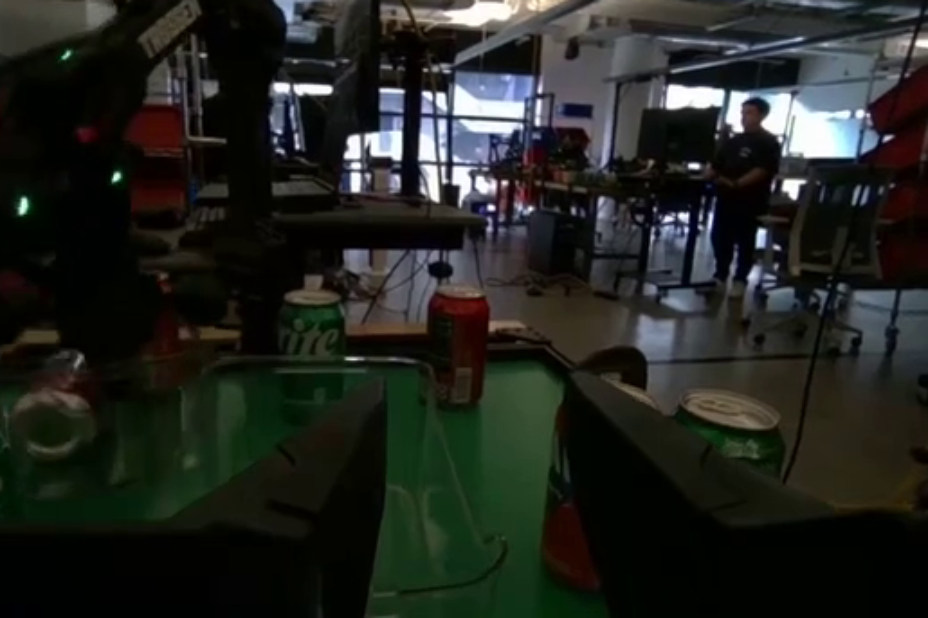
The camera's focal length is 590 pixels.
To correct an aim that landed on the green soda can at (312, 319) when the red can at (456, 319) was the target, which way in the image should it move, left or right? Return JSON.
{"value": "right"}
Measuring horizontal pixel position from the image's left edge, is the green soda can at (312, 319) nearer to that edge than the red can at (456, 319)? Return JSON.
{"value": "yes"}
